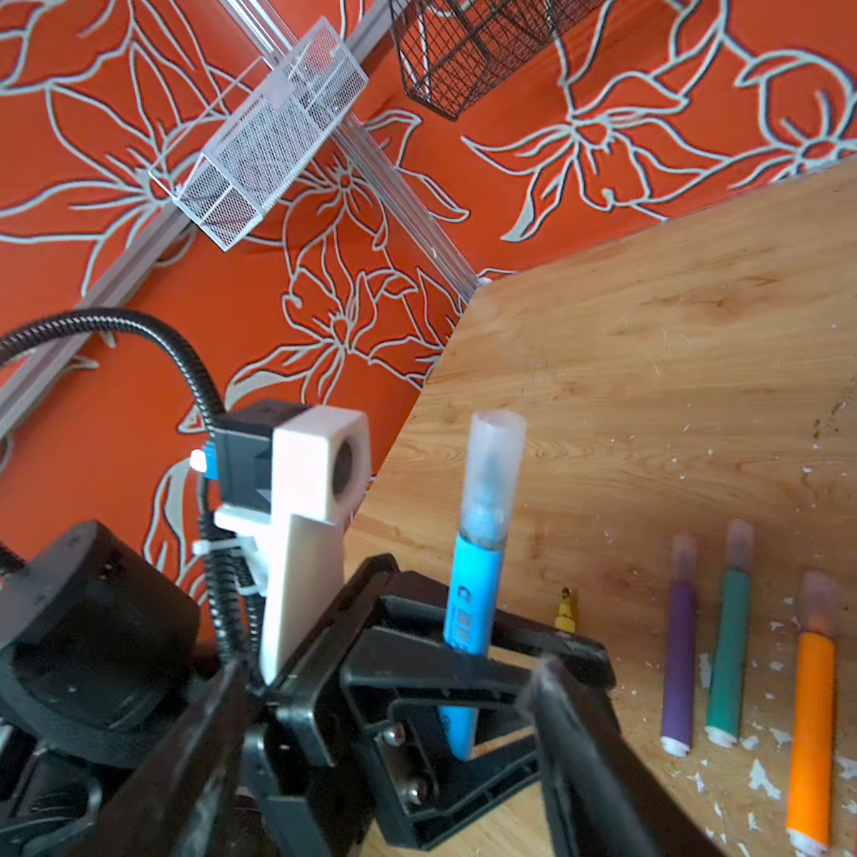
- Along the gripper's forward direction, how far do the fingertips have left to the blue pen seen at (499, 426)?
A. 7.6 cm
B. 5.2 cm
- B
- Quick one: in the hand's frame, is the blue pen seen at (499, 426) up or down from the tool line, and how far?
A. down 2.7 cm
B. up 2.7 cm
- B
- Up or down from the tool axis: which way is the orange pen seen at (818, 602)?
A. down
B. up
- A
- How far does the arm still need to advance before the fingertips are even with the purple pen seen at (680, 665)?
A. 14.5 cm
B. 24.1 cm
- A
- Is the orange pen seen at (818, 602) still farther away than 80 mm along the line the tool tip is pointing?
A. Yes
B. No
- A
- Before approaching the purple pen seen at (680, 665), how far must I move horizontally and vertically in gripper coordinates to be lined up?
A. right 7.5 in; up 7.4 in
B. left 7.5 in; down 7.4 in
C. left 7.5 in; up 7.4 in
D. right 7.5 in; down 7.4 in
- D
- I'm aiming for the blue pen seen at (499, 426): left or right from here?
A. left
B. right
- B
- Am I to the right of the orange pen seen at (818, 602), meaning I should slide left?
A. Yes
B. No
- B
